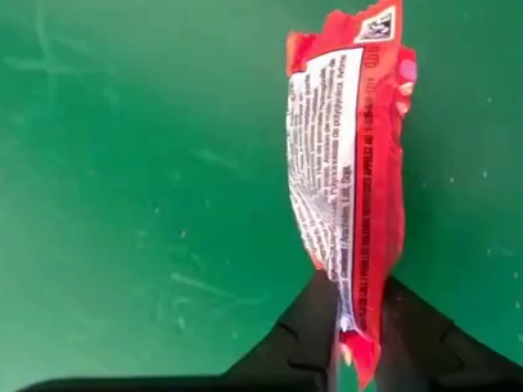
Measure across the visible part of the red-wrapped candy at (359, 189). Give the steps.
Real span ≈ 2.7 cm
Edges: (289, 188), (401, 190)
Span in pixels = √((401 − 289)² + (190 − 188)²) = 112 px
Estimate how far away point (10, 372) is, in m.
0.134
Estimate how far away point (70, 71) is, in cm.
11.9
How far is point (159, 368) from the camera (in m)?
0.128
